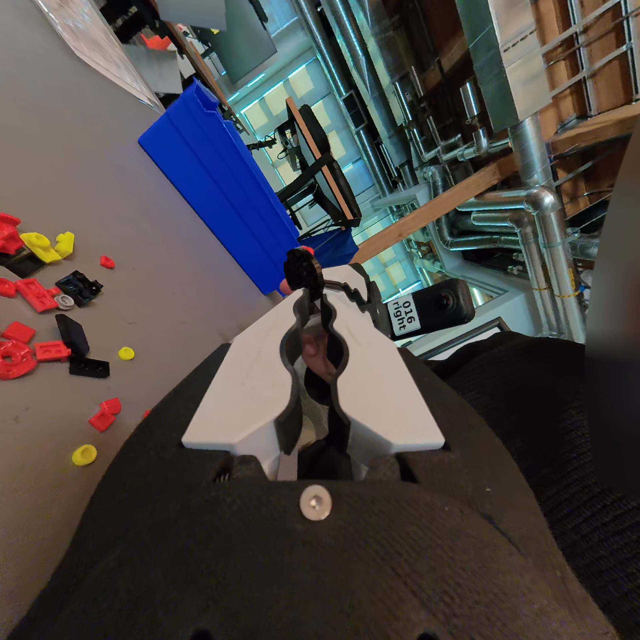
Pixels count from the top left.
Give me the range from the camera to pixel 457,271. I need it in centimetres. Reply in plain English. Pixel 457,271 lies at roughly 410.1 centimetres from the camera.
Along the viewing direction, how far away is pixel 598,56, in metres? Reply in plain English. The depth of pixel 598,56 is 2.090 metres.
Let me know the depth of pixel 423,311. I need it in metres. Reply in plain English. The distance from the camera to pixel 423,311 is 0.271 metres.
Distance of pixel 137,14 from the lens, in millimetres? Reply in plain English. The range from the camera to pixel 137,14 is 2152 millimetres.
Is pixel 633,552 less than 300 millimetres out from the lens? Yes
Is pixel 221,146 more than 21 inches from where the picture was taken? No
